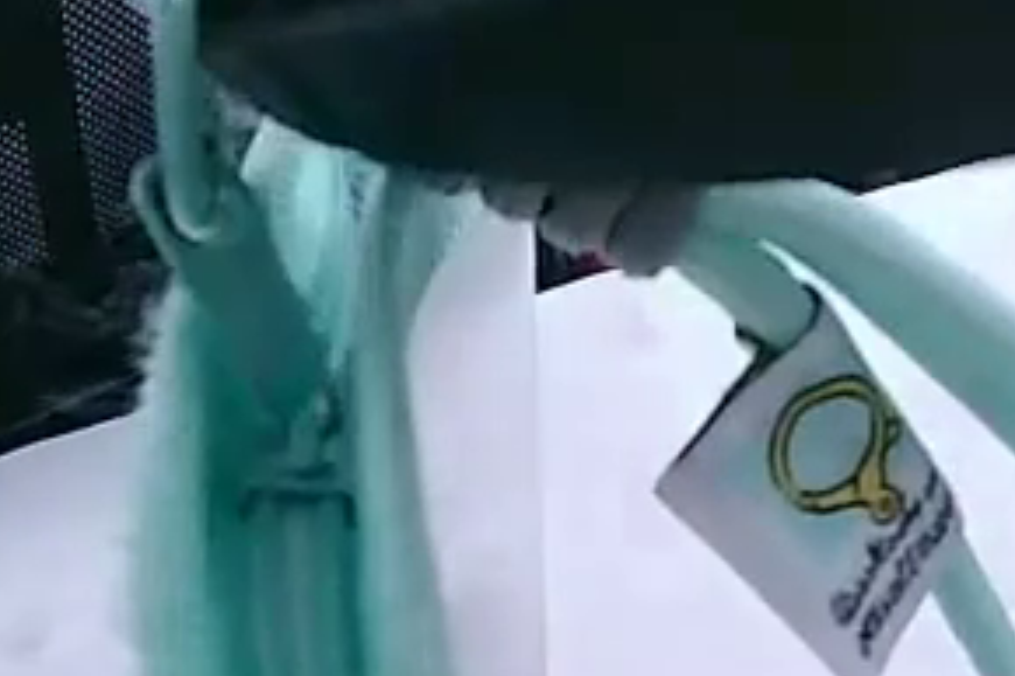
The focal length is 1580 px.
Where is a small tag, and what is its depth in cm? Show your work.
Location: (810, 481)
Edges: (754, 587), (911, 432)
Span in pixels = sqrt((911 - 754)^2 + (587 - 432)^2) = 221 px
Physical span ≈ 2.2 cm
Depth = focal length * physical span / span in pixels = 1580 * 2.2 / 221 = 15.7 cm
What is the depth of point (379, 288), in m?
0.127
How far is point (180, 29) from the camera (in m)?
0.133
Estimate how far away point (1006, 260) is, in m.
0.632
